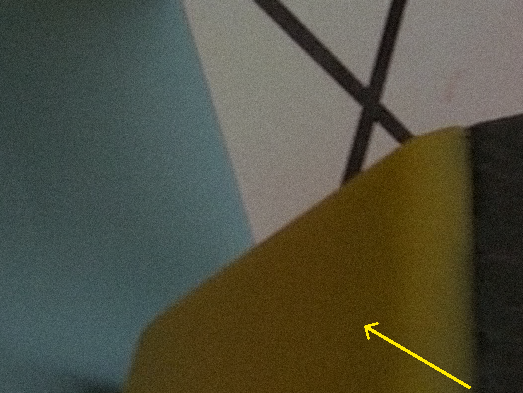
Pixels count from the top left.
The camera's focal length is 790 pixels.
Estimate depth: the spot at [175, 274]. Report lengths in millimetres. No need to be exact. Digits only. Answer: 99
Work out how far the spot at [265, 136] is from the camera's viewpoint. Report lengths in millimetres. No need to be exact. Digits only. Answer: 114
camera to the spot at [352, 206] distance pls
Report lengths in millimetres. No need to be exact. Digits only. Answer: 67
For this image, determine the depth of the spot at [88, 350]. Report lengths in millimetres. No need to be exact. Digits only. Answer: 88
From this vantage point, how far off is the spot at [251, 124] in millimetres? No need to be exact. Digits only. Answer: 113
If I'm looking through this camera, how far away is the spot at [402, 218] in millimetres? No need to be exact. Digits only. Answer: 62
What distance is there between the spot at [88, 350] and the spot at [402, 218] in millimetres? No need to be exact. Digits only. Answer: 43
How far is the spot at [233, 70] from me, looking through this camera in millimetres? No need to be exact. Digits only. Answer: 112
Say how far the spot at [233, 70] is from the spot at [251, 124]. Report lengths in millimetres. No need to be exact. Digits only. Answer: 8
